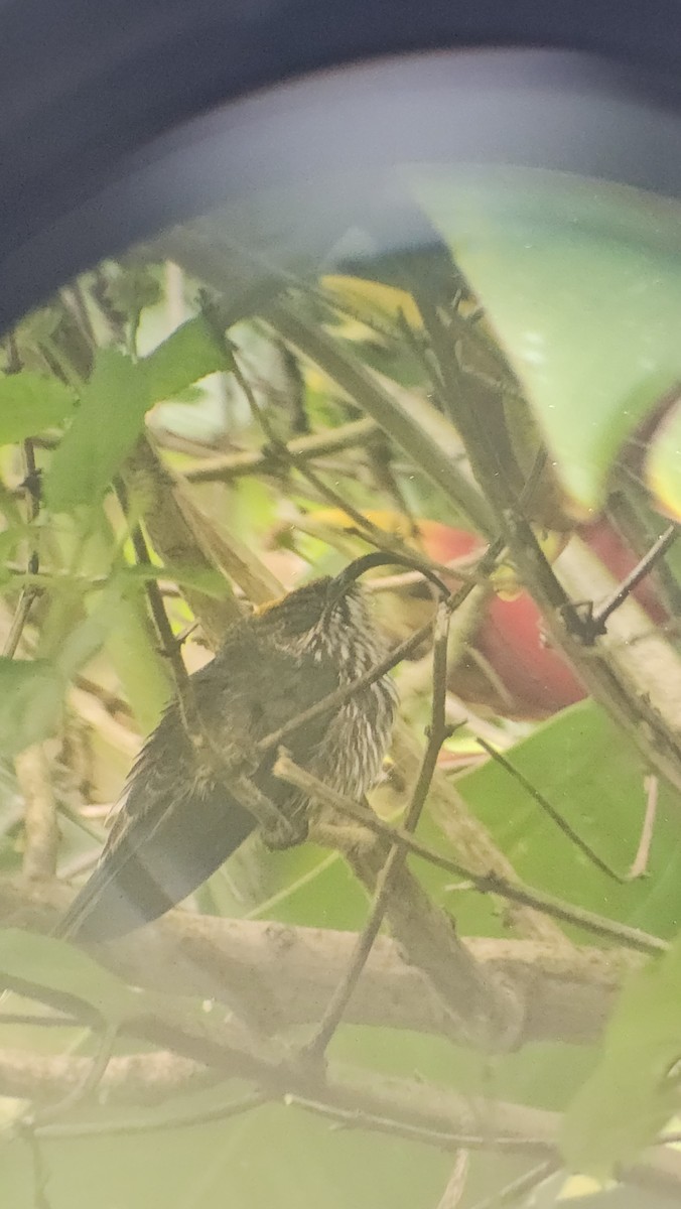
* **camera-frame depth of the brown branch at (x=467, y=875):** 31.3 centimetres.
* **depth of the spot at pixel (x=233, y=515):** 32.0 centimetres.
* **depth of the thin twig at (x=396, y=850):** 31.0 centimetres.
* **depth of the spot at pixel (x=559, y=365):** 31.9 centimetres.
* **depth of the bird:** 30.8 centimetres.
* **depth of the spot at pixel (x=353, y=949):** 31.5 centimetres.
